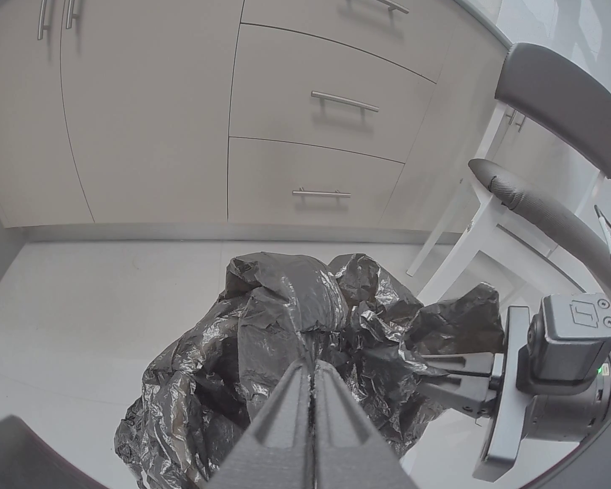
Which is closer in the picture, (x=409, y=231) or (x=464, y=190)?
(x=464, y=190)

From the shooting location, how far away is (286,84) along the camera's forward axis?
37.0 cm

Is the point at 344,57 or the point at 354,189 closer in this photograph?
the point at 344,57

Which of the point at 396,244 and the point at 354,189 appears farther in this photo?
the point at 396,244

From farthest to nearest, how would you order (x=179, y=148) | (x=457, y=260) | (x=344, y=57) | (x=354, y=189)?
(x=354, y=189) > (x=179, y=148) > (x=344, y=57) > (x=457, y=260)

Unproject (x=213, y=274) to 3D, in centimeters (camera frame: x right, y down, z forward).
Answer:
(-24.5, 7.9, 55.5)

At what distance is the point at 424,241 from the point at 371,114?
2.029ft

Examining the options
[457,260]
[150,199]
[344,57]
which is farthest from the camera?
[150,199]

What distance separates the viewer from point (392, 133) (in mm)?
483

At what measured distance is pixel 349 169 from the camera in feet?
1.740

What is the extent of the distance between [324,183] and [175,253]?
0.462 meters

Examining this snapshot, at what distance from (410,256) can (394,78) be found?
24.55 inches

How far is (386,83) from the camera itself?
397mm

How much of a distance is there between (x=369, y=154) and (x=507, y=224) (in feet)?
1.220

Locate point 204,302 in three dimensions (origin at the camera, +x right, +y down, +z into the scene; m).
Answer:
(-0.243, 0.137, 0.486)

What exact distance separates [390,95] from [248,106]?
311 millimetres

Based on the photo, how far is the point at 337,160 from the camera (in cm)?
50.6

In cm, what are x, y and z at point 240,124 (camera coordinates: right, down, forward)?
(-13.3, -24.6, 40.3)

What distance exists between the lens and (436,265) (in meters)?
0.789

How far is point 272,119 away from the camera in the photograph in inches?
16.22

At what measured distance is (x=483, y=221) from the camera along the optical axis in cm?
22.2

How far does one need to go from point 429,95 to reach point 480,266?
2.723 ft

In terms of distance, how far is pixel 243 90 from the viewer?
361 mm
